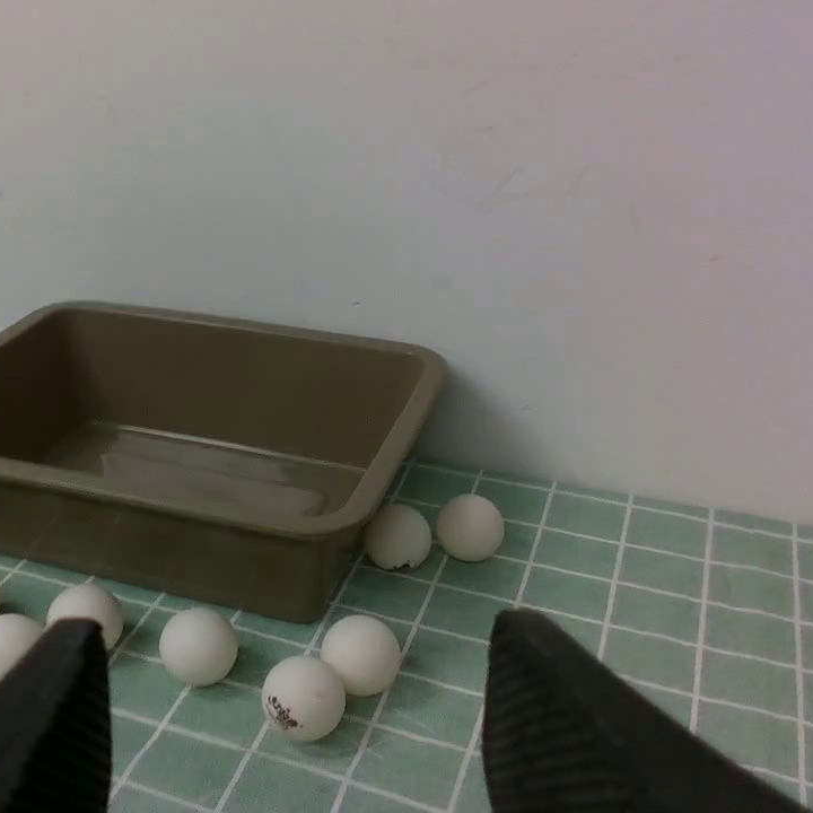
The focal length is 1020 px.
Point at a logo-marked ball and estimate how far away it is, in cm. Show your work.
Location: (304, 698)
Endpoints: (274, 665), (331, 730)
Size in the image = sqrt((331 - 274)**2 + (730 - 665)**2) = 86 px
Real size ~ 4.0 cm
Distance from the camera = focal length * real size / size in the image = 1020 * 4.0 / 86 = 47.4 cm
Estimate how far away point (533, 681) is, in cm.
10.0
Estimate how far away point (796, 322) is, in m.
0.587
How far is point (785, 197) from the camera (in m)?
0.555
